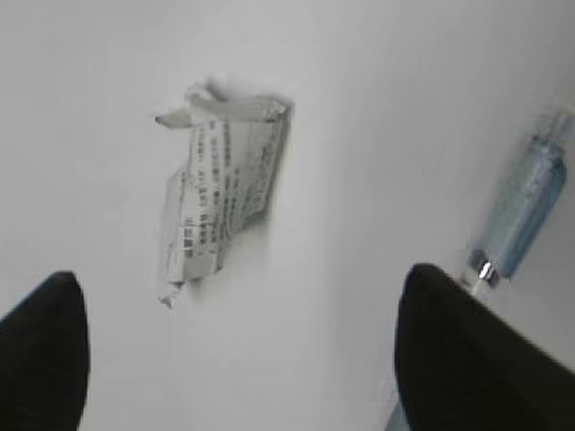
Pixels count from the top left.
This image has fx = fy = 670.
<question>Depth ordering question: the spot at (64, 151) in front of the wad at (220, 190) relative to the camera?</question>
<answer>No.</answer>
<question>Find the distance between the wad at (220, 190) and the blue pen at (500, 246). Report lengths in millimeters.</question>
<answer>roughly 94 millimeters</answer>
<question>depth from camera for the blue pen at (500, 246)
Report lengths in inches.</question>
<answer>8.9 inches, roughly.</answer>
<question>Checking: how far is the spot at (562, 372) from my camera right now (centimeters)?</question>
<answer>8.8 centimeters, roughly.</answer>
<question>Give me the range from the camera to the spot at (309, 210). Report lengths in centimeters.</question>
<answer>It's roughly 24.2 centimeters from the lens.</answer>
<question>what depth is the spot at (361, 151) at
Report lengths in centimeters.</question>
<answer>I'd say 23.5 centimeters.</answer>
